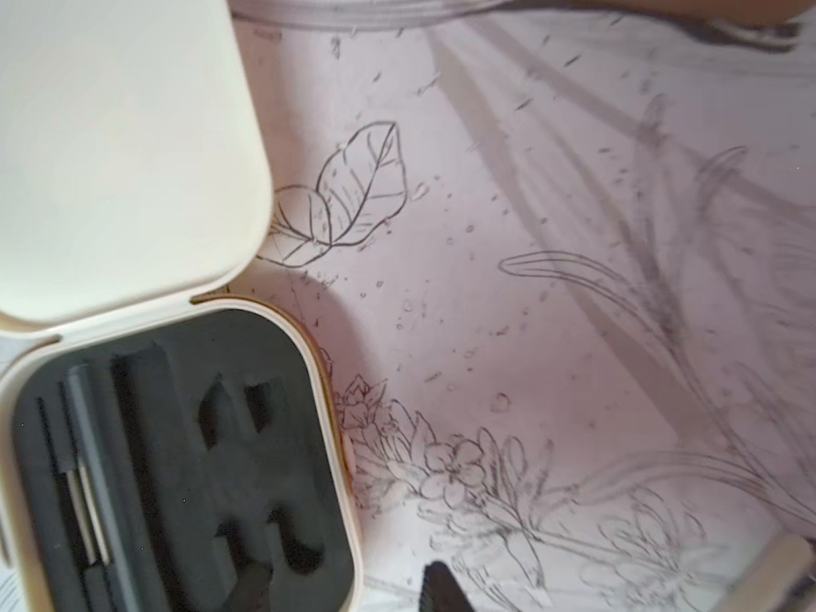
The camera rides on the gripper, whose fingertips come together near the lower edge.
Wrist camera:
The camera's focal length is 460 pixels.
The cream case located at (42, 66), relative to the gripper: left side or right side?
A: left
B: right
A
How far must I push the gripper forward so the fingertips line up with the cream case located at (42, 66)?
A: 8.6cm
B: 13.6cm
A
To aim straight at the cream case located at (42, 66), how far up or down in the gripper's own frame should the gripper travel?
A: 9.3cm down
B: 9.3cm up
B
